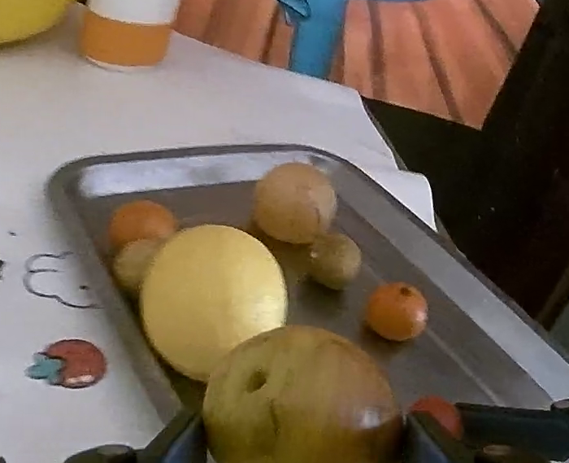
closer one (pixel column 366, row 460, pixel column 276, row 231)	Pixel column 366, row 460.
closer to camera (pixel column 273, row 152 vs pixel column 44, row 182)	Pixel column 44, row 182.
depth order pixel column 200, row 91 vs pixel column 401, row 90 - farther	Pixel column 401, row 90.
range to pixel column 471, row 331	11.9 inches.
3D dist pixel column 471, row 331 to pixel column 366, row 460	7.6 inches.
